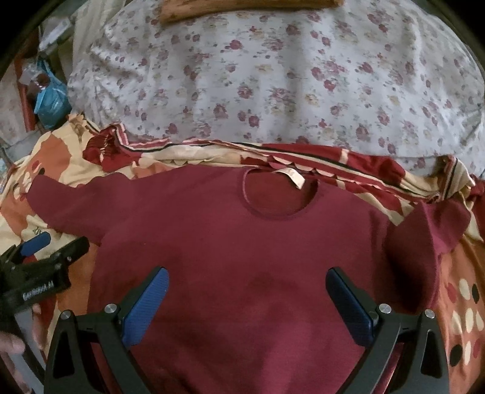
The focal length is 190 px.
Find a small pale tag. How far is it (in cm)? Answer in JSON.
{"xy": [292, 173], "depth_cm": 25.8}
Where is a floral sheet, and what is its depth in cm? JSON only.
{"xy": [371, 77], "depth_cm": 21.5}
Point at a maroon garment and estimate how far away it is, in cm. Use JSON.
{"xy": [246, 319], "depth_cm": 14.1}
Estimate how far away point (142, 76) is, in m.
0.315
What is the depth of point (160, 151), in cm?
33.9
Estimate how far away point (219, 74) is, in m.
0.275
